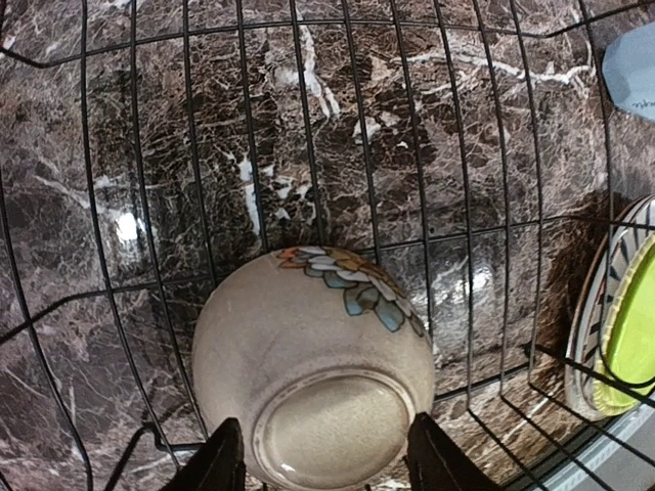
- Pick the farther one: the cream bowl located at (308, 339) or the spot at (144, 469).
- The spot at (144, 469).
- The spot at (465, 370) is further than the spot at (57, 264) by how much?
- 5.4 cm.
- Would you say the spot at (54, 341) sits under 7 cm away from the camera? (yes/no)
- No.
